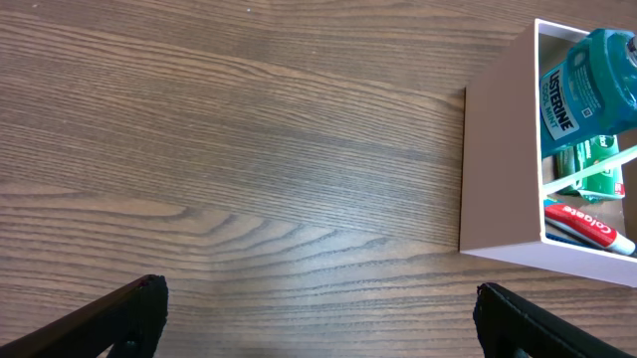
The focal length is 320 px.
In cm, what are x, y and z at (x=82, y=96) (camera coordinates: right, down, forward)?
(-22.1, -7.7, 29.8)

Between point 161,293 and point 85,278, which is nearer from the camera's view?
point 161,293

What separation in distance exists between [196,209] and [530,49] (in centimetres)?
30.8

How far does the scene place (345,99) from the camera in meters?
0.334

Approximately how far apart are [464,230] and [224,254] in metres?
0.221

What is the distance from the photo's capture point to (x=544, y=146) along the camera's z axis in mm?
278

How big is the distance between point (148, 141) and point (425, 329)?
300 millimetres

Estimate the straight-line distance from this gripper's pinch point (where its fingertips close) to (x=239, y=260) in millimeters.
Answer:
197

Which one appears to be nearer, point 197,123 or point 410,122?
point 197,123

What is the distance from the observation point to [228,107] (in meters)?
0.314

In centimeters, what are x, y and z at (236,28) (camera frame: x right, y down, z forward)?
(-8.8, -16.1, 34.1)

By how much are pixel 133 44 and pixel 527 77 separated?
360 mm

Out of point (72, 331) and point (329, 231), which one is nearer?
point (72, 331)

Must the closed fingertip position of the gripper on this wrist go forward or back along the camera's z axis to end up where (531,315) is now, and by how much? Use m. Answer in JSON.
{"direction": "back", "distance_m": 0.024}

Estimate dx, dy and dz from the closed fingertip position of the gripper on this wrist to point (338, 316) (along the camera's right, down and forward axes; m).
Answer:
(0.017, 0.083, 0.180)

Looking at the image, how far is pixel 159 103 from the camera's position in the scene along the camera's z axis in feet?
1.004

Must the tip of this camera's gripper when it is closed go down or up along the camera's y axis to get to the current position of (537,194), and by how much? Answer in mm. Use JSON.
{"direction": "up", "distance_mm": 24}

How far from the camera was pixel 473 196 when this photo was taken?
30.0cm

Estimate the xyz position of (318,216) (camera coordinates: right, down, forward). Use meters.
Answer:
(-0.001, 0.033, 0.297)

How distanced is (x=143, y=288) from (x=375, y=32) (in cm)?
35.8

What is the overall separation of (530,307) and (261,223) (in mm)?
236

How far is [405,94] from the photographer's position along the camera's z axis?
34.5 cm

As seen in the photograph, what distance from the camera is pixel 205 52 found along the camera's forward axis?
0.328m

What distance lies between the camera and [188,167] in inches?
11.52

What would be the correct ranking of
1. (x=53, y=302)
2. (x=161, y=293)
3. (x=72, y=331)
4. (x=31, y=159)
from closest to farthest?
1. (x=72, y=331)
2. (x=161, y=293)
3. (x=53, y=302)
4. (x=31, y=159)

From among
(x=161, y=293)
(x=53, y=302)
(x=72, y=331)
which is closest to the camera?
(x=72, y=331)

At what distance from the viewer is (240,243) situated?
0.281m
